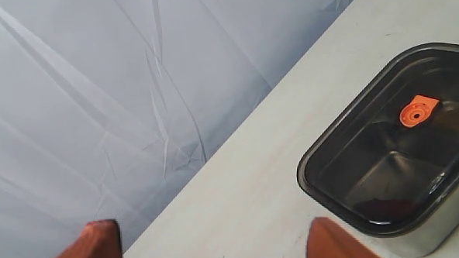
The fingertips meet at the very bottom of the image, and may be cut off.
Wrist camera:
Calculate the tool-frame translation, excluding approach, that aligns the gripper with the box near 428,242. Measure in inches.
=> 7.3 in to the right and 4.8 in down
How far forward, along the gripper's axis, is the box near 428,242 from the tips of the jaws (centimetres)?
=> 17.9 cm
